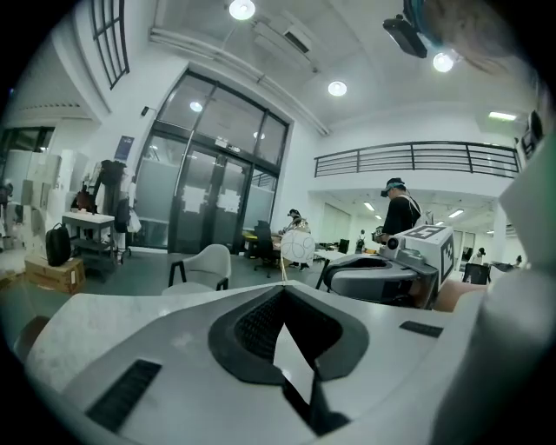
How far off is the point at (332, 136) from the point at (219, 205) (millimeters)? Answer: They're about 4398mm apart.
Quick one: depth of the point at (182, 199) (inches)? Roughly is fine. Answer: 93in, roughly.
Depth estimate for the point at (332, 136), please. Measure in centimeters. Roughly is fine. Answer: 404cm.
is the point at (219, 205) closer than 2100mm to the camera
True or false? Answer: False.
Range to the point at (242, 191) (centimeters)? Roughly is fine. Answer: It's 324cm away.
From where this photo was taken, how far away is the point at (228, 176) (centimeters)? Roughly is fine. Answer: Approximately 297cm.
